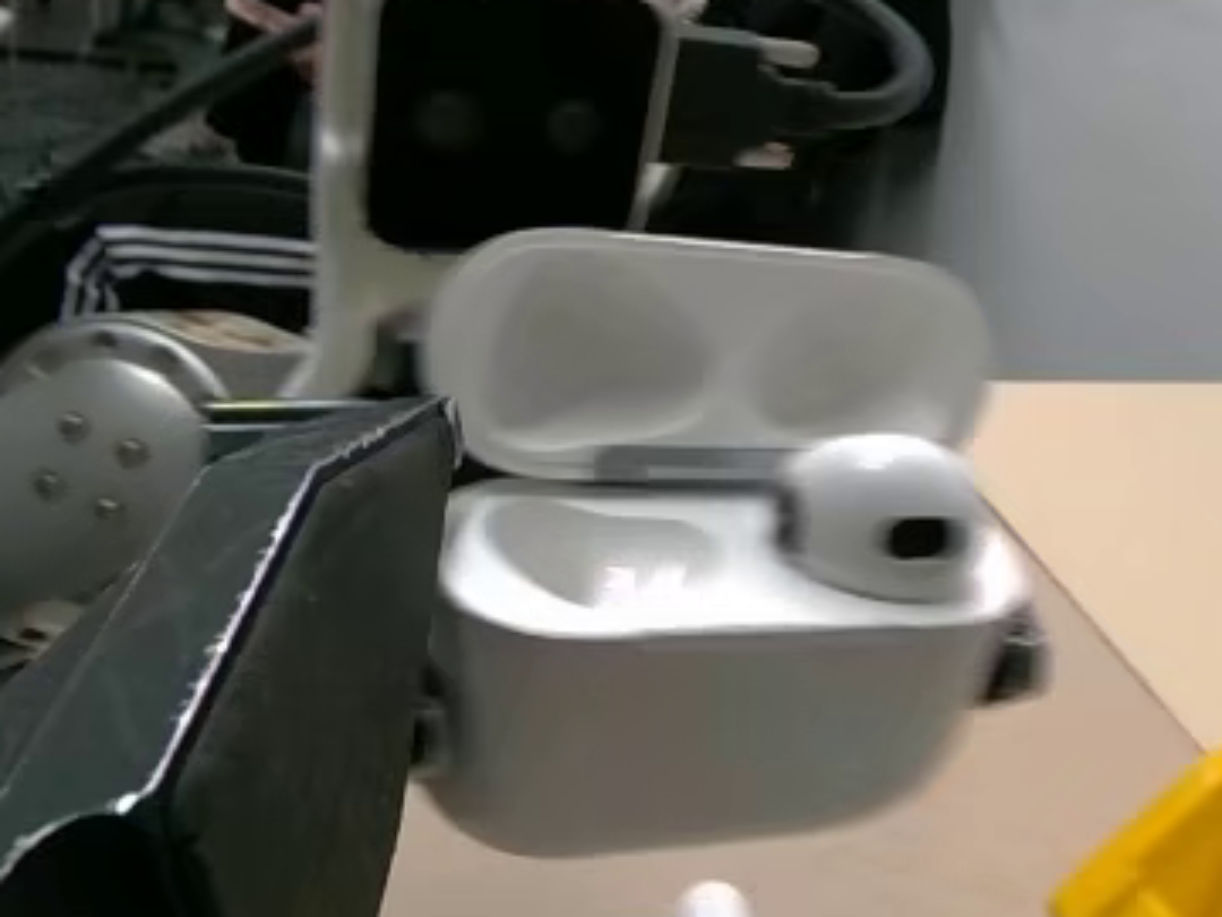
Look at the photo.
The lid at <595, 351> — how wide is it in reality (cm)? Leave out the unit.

2.8

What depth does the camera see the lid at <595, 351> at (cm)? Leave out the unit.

15.9

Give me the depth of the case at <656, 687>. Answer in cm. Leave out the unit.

12.5

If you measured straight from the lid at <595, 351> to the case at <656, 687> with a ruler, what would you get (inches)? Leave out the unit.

1.9

